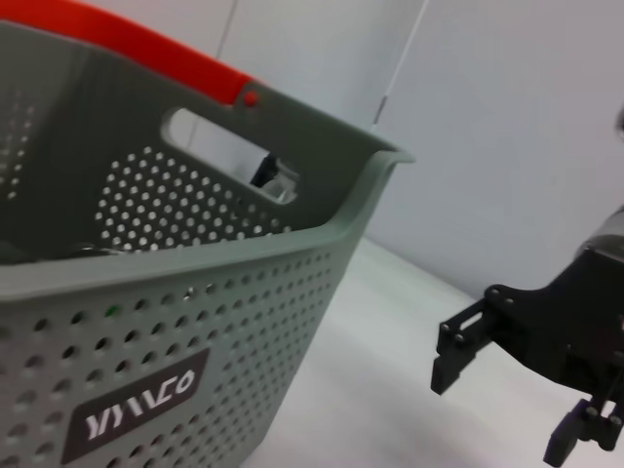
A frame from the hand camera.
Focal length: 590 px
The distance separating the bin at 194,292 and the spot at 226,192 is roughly 21.1cm.
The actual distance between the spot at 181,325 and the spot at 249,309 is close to 4.0cm.
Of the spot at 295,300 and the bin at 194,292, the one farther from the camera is the spot at 295,300.
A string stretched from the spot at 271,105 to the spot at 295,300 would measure 15.1cm.
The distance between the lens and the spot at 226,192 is 38.9cm.
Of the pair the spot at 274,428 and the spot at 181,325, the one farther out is the spot at 274,428.
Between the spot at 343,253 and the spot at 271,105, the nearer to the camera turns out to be the spot at 343,253.
